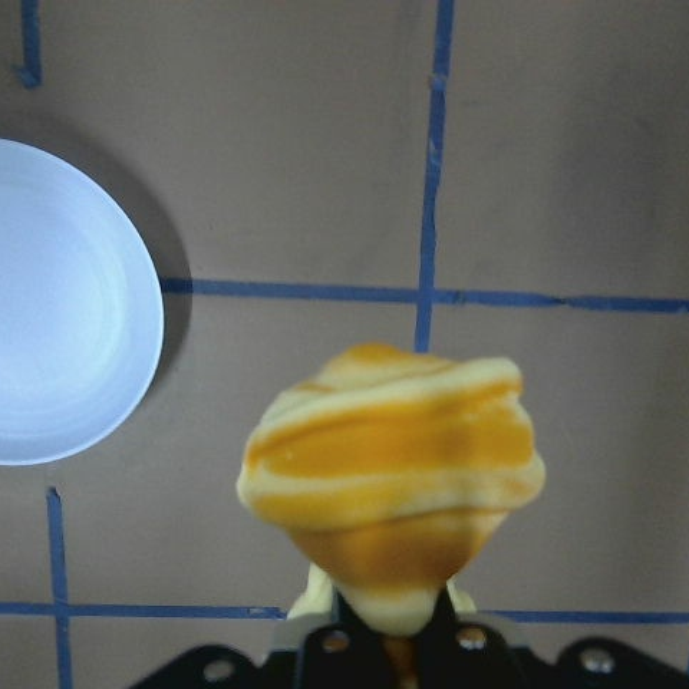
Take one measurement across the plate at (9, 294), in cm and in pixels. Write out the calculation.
Real size: about 20.2 cm
Edges: (18, 142), (18, 465)
Size in pixels = 465 - 142 = 323 px
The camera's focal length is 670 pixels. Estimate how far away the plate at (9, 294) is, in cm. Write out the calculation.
Depth = focal length * real size / size in pixels = 670 * 20.2 / 323 = 41.9 cm
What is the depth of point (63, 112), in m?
0.404
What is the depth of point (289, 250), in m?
0.431
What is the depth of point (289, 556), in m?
0.485
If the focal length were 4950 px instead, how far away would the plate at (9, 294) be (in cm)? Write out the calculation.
Depth = focal length * real size / size in pixels = 4950 * 20.2 / 323 = 309.6 cm
